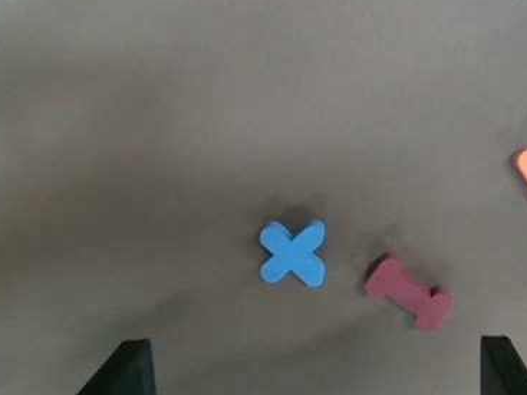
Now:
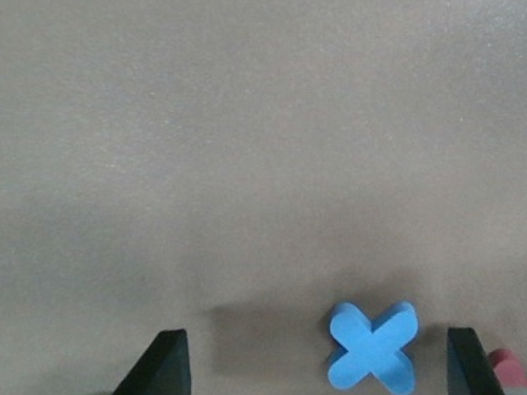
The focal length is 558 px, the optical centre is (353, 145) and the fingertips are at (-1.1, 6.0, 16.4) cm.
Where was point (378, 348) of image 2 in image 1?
[296, 252]
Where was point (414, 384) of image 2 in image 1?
[323, 276]
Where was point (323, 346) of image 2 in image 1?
[256, 252]
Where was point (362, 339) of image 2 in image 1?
[284, 246]
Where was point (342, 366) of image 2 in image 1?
[270, 266]
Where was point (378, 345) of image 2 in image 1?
[296, 250]
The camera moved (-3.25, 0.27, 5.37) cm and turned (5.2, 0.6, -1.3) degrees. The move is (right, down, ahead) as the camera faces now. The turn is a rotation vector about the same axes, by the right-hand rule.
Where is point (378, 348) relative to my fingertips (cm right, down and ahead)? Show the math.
In image 1: (296, 252)
Lens distortion: small
Without the rotation = (296, 252) rotated by (-5.2, -0.6, 1.3) degrees = (286, 304)
Disparity in x = 286 - 378 = -92 px
Pixels from centre = 286 - 353 = -67 px
Depth = (focal length * move right - pixels from centre * move ahead) / disparity = (558 * (-3.25) - (-67) * 5.37) / (-92) = (-1813.5 - (-359.79)) / (-92) = -1453.71 / (-92) = 15.8 cm
Right of the camera = (x - centre x) * depth / focal length = (378 - 353) * 15.8 / 558 = 0.7 cm
Down from the camera = (y - centre y) * depth / focal length = (348 - 145) * 15.8 / 558 = 5.7 cm
From the fingertips = (right, down, depth) - fingertips = (0.7, 5.7, 15.8) - (-1.1, 6.0, 16.4) = (1.8, -0.3, -0.6) cm
If I closed now, would that point be between the fingertips? yes
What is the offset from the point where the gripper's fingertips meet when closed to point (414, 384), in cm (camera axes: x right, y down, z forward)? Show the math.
In image 1: (323, 276)
Lens distortion: small
Without the rotation = (323, 276) rotated by (-5.2, -0.6, 1.3) degrees = (313, 330)
Disparity in x = 313 - 414 = -101 px
Pixels from centre = 313 - 353 = -40 px
Depth = (focal length * move right - pixels from centre * move ahead) / disparity = (558 * (-3.25) - (-40) * 5.37) / (-101) = (-1813.5 - (-214.8)) / (-101) = -1598.7 / (-101) = 15.8 cm
Right of the camera = (x - centre x) * depth / focal length = (414 - 353) * 15.8 / 558 = 1.7 cm
Down from the camera = (y - centre y) * depth / focal length = (384 - 145) * 15.8 / 558 = 6.8 cm
From the fingertips = (right, down, depth) - fingertips = (1.7, 6.8, 15.8) - (-1.1, 6.0, 16.4) = (2.8, 0.8, -0.6) cm
If I closed now, would that point be between the fingertips? maybe
